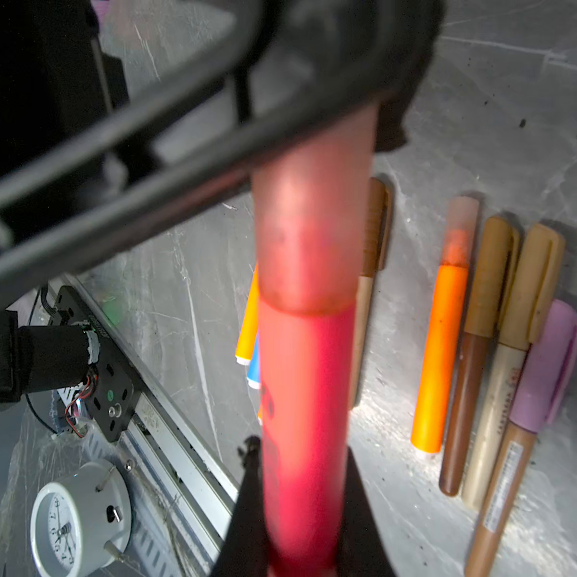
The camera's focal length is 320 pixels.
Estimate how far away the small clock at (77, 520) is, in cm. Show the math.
Actual size ≈ 9.4 cm
Edge pixels: (29, 529), (132, 510)
Size in the image = √((132 − 29)² + (529 − 510)²) = 105 px
Distance = focal length × actual size / size in the image = 320 × 9.4 / 105 = 28.6 cm
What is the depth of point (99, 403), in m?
0.339
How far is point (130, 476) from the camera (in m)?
0.312
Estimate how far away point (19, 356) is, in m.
0.290
